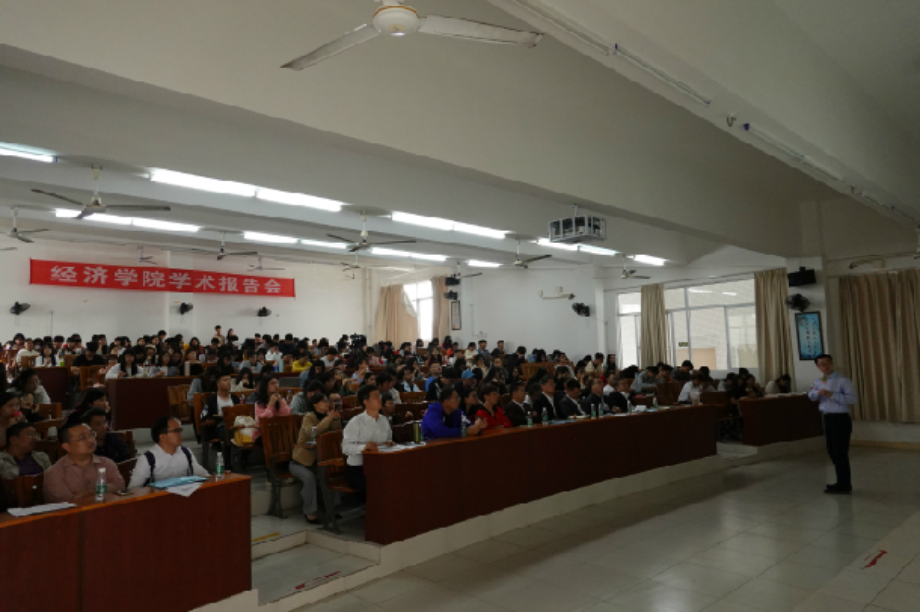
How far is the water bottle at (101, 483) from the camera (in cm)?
376.4
